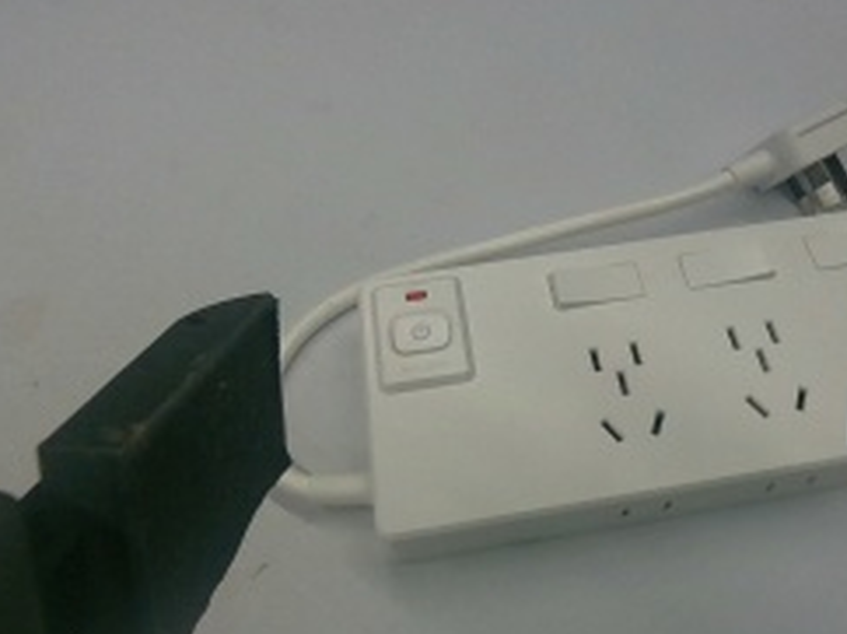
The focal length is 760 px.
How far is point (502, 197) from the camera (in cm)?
30.3
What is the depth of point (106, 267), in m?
0.288
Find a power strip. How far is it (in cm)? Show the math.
Pixel: (610, 387)
Edges: (686, 238), (725, 501)
Apparent size = √((725 − 686)² + (501 − 238)²) = 266 px
True size ≈ 8.6 cm
Distance = focal length × true size ÷ apparent size = 760 × 8.6 ÷ 266 = 24.6 cm
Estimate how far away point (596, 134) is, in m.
0.320
